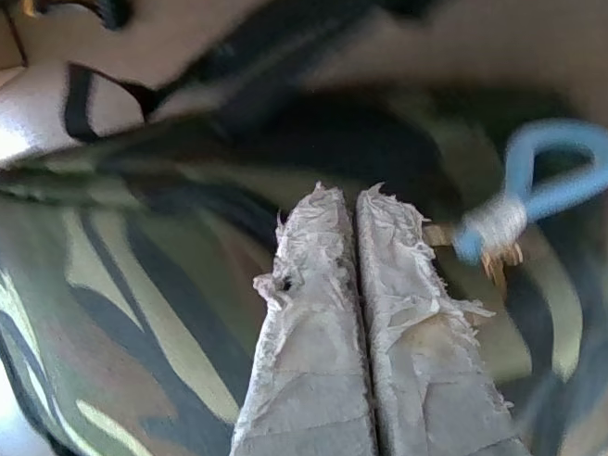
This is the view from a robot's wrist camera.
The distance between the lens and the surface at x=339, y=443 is 3 in.
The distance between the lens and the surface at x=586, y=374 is 10 in.
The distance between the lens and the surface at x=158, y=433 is 10 in.
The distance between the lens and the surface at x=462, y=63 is 11 in.
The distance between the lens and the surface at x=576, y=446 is 11 in.
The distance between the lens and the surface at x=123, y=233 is 9 in.
